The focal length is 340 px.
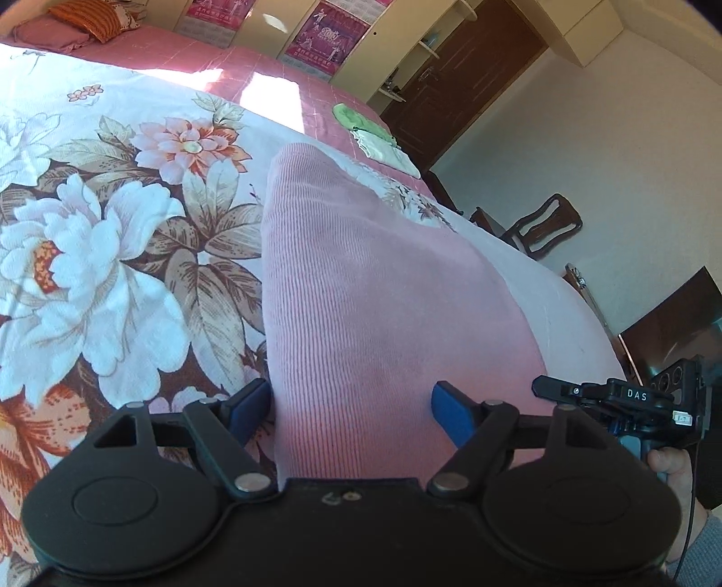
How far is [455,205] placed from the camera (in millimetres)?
3086

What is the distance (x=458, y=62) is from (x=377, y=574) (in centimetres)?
329.7

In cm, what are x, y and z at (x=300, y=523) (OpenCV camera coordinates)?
(-0.9, 3.8, 5.0)

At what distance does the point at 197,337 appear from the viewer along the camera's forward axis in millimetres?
140

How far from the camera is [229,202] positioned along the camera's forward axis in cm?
19.8

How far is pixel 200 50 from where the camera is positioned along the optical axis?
1085 millimetres

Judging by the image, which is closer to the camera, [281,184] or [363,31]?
[281,184]

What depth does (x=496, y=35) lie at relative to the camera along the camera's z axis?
205.3 cm

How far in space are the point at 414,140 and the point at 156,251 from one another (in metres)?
3.303

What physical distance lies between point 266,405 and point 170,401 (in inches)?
1.59

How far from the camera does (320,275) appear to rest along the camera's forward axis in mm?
159

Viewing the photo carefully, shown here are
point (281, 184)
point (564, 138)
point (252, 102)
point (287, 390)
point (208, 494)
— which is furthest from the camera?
point (564, 138)

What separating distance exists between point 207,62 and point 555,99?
9.272 ft

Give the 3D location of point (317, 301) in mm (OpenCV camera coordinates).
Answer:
(-16, -3, 151)

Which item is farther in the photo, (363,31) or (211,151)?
(363,31)

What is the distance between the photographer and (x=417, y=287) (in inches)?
7.83

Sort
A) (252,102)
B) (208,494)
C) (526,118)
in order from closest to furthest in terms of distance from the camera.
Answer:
(208,494) → (252,102) → (526,118)

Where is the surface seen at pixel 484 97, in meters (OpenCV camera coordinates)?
(1.282, -2.044, 2.624)

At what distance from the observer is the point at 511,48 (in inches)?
85.36

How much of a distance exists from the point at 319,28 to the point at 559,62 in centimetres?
231.7

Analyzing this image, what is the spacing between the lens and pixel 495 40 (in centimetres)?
209.7

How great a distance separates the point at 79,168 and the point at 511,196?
118.21 inches
